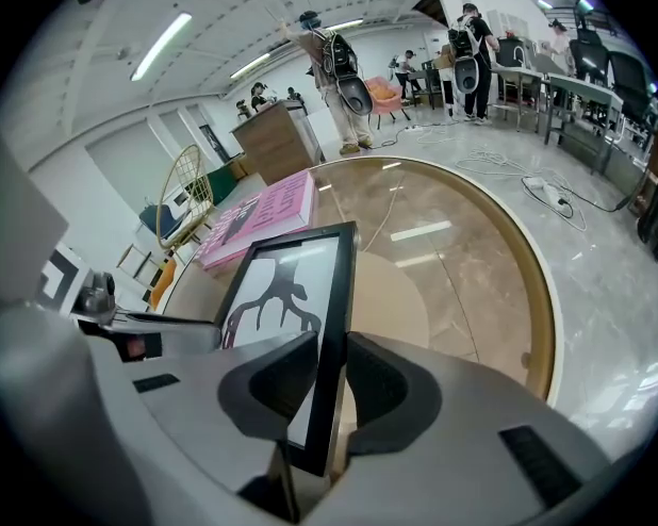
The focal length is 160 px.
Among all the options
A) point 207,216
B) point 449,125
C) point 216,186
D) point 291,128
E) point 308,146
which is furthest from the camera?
point 216,186

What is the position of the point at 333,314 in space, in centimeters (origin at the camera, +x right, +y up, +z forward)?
(0.3, -3.8, 11.6)

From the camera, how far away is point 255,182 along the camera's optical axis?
2524mm

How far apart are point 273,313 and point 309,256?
6.0 cm

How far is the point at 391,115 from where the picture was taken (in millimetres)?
2194

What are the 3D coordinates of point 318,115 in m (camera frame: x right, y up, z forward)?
(-0.182, 2.441, 2.077)

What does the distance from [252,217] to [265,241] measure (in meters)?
0.096

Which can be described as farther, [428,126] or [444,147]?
[428,126]

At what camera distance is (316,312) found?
123mm

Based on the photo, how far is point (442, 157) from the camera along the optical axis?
94.8cm

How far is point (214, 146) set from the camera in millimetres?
3291

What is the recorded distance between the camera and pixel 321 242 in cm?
14.9

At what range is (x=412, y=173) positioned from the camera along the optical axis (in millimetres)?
221

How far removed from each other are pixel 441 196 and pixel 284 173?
130.7 centimetres

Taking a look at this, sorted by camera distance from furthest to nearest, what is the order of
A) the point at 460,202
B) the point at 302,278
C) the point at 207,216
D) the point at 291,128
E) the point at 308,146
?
the point at 308,146, the point at 291,128, the point at 207,216, the point at 460,202, the point at 302,278

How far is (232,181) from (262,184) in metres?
1.554

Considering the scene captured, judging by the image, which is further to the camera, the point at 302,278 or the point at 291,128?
the point at 291,128

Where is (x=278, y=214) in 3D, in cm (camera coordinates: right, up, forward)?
(-7.1, 6.7, 21.3)

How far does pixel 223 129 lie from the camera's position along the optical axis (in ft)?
10.735

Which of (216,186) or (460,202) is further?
(216,186)

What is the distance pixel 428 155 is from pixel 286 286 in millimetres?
1501

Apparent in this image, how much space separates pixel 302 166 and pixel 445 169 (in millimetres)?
1216

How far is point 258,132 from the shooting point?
3.047 ft
